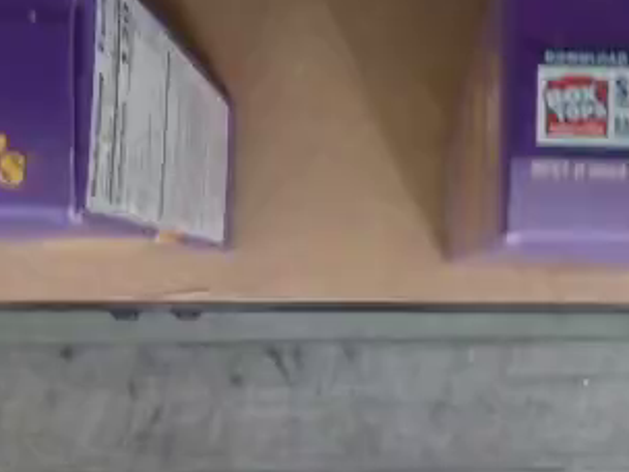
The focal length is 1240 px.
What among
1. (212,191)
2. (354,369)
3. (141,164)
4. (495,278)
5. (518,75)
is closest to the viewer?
(518,75)

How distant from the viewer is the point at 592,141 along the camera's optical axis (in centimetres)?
19.1

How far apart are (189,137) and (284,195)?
9.6 cm

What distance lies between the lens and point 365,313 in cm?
46.3

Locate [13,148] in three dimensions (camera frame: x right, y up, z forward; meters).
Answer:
(-0.047, 0.014, 0.197)

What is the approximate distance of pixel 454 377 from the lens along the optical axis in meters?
0.46

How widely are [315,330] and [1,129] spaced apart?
276mm

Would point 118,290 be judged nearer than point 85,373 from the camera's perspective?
Yes

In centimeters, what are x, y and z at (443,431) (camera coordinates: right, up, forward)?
(4.8, -7.2, 46.0)

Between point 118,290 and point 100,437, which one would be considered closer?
point 118,290

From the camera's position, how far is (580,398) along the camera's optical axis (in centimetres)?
45.7

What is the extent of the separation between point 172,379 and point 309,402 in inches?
2.00

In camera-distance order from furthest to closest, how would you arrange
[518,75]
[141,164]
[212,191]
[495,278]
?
[495,278]
[212,191]
[141,164]
[518,75]

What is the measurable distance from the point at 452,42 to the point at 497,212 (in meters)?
0.21

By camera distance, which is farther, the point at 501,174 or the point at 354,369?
the point at 354,369

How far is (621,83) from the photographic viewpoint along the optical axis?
0.19 metres

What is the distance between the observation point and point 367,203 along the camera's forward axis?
395 mm

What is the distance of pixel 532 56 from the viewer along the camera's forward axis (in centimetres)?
19.2

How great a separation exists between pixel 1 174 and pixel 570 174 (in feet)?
0.29

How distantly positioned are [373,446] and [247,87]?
14.6cm

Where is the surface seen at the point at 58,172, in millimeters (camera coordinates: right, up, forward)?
(-40, 10, 197)

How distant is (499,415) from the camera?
0.46 m

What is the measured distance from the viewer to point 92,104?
0.20m
